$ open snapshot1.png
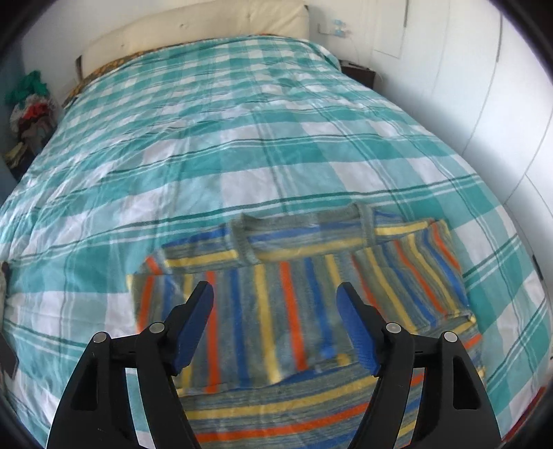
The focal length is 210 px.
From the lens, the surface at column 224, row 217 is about 26.6cm away.
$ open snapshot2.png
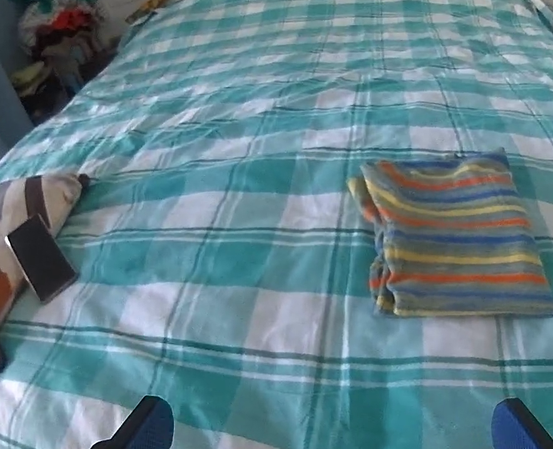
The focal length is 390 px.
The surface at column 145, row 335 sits 40.8cm from the camera.
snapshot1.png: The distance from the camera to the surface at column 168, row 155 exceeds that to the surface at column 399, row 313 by 18.0cm.
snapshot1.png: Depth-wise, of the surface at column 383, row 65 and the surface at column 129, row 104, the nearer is the surface at column 129, row 104.
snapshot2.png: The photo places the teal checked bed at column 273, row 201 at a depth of 54.2cm.
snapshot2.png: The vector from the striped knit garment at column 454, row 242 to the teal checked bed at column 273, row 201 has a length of 25.3cm.
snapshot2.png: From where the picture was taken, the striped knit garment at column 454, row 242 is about 39.9cm away.
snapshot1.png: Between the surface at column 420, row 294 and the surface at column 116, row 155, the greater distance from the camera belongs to the surface at column 116, row 155.
